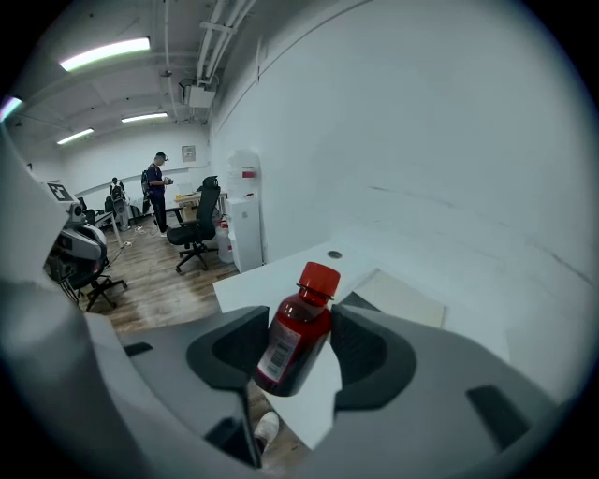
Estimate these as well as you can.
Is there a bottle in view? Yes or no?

Yes

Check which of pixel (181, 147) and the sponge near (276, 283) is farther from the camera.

Can't see any sponge

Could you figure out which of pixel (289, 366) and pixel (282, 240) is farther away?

pixel (282, 240)

